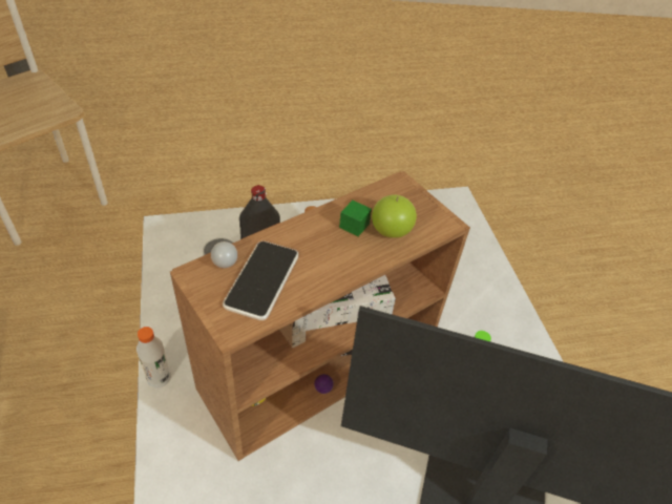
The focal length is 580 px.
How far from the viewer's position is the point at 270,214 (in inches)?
46.99

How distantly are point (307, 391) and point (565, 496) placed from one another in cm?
50.7

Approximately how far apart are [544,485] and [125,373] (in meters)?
1.41

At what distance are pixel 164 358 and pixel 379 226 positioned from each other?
1.707 feet

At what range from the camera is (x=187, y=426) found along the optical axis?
3.726ft

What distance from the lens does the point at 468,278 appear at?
1.46 m

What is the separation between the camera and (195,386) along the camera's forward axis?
118.1cm

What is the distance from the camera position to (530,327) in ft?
4.48

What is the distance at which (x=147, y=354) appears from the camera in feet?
3.62

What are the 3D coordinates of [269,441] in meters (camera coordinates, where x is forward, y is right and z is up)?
(1.122, -0.131, -0.371)

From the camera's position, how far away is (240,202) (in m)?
2.52

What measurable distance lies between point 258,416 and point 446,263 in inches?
18.96

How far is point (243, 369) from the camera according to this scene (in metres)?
1.01

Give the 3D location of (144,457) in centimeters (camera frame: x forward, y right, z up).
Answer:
(108.7, -36.8, -39.3)

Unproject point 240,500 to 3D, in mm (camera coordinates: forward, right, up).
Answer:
(1047, -175, -455)

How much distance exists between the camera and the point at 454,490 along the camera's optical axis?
1.08 meters

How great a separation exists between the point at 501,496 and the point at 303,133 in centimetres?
219.8

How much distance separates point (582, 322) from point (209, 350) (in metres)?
1.71
